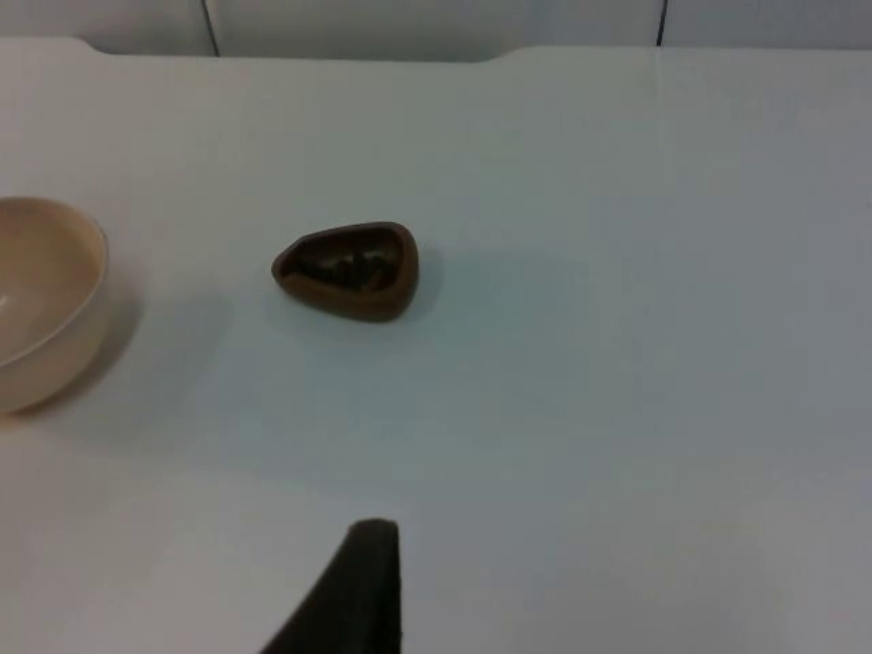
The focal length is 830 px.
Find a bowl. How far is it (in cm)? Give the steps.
Position in the image: (52, 245)
Endpoints: (54, 202), (54, 394)
Span in the image = 394 - 202 = 192 px
Physical span ~ 12.1 cm
Depth = focal length * physical span / span in the image = 830 * 12.1 / 192 = 52.3 cm
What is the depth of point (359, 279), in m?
0.547
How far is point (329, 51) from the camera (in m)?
0.760
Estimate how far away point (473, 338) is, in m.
0.517
